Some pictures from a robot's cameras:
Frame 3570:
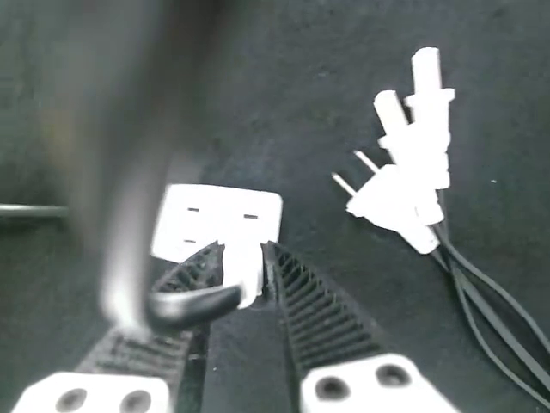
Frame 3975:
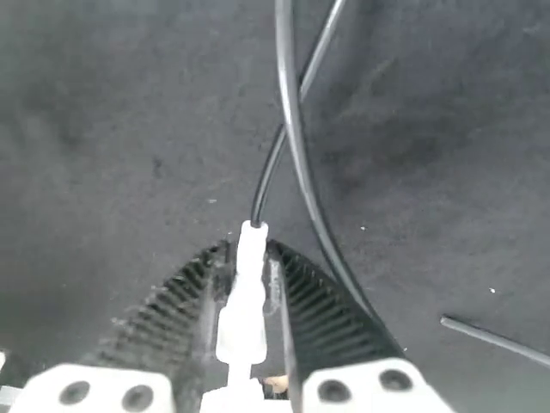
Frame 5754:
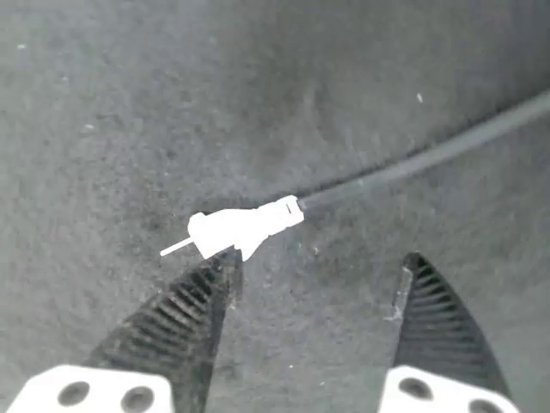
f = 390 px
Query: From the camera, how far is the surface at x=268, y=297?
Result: About 168 mm.
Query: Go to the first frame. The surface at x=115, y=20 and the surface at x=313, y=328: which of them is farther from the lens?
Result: The surface at x=115, y=20.
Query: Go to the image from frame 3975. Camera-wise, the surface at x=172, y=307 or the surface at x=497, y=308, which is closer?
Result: The surface at x=172, y=307.
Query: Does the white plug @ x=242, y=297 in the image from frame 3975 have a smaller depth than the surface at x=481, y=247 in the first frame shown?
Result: Yes.
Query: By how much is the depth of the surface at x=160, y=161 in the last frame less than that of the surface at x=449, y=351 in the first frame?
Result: 40 mm.
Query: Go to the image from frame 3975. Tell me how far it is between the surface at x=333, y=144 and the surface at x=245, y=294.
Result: About 62 mm.
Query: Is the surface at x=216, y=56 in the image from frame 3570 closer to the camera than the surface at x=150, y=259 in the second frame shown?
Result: Yes.
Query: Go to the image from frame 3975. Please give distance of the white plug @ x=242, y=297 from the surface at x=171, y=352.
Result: About 39 mm.
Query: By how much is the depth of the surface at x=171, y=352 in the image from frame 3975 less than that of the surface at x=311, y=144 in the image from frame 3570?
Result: 79 mm.
